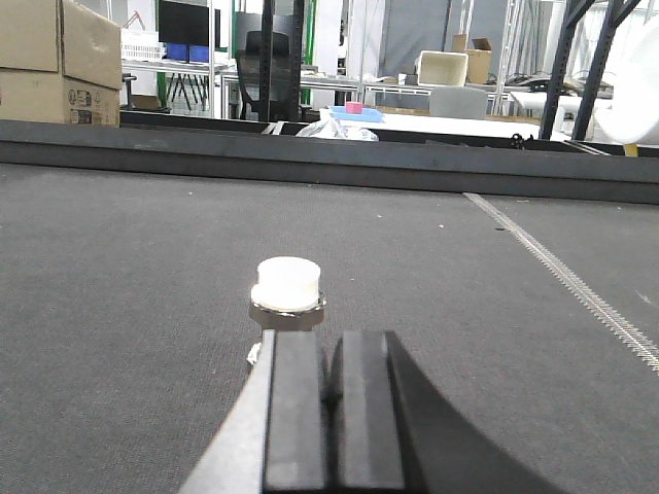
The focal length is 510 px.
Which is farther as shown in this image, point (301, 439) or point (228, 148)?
point (228, 148)

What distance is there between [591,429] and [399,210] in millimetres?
501

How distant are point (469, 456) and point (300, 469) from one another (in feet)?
0.080

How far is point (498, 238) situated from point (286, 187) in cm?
37.2

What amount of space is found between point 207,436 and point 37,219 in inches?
19.05

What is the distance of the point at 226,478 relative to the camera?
74 mm

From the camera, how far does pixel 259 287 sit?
31.9cm

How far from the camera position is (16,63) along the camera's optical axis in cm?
86.1

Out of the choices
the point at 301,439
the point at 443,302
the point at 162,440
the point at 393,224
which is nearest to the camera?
the point at 301,439

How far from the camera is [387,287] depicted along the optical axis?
0.541 m

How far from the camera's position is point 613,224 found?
2.651ft

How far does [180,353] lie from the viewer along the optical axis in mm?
401

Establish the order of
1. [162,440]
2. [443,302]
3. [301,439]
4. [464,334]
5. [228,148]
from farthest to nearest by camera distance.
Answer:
[228,148] → [443,302] → [464,334] → [162,440] → [301,439]

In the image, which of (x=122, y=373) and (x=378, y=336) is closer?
(x=378, y=336)

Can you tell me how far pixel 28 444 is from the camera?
303 mm

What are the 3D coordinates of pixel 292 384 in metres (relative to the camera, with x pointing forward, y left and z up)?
(0.091, 0.006, -0.028)

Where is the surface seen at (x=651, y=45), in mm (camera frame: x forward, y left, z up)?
(1422, -894, 513)

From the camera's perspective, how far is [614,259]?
66.1cm

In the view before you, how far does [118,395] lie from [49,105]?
0.715 metres

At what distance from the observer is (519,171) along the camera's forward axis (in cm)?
94.6

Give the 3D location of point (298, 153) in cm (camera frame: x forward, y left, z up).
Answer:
(93.2, 5.6, 14.0)

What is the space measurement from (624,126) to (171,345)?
1514mm

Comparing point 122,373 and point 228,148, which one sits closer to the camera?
point 122,373
